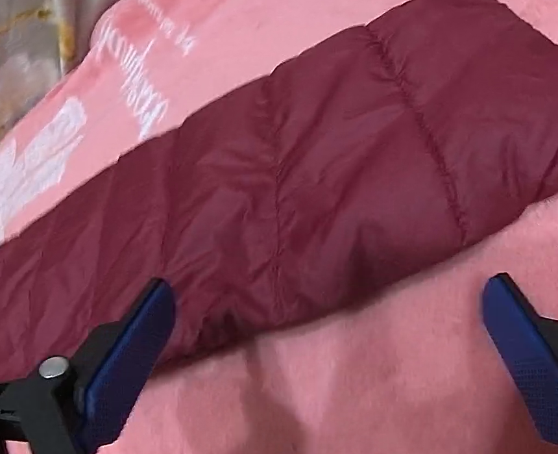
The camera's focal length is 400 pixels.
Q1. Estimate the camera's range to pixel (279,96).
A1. I'd estimate 154 mm.

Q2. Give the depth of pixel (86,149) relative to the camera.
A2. Roughly 286 mm.

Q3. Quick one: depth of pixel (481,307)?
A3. Depth: 91 mm.

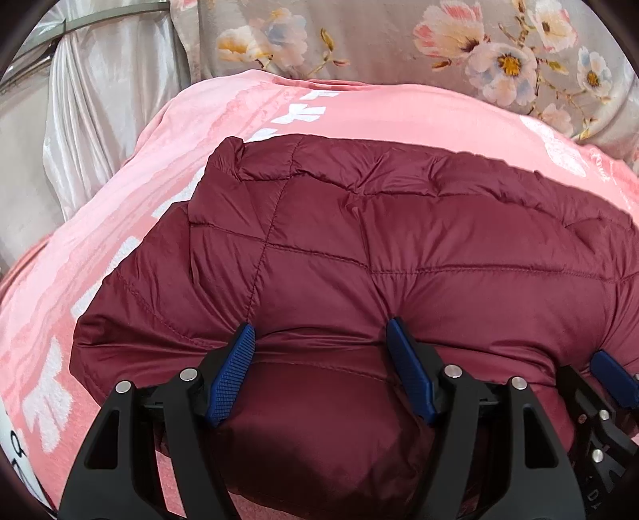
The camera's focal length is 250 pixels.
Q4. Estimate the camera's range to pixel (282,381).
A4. I'd estimate 97 mm.

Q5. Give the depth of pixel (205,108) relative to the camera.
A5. Roughly 452 mm.

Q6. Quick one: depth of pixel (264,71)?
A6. Depth: 555 mm.

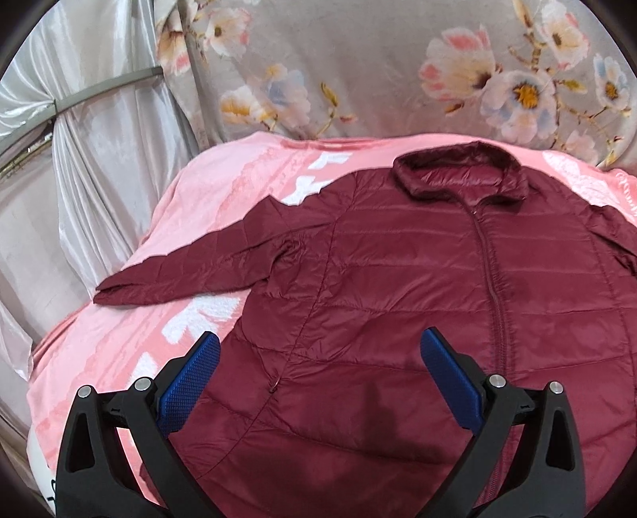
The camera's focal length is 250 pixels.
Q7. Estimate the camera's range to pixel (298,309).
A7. I'd estimate 237 mm.

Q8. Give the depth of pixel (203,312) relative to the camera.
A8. Roughly 281 mm.

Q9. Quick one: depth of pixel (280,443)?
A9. Depth: 132 mm.

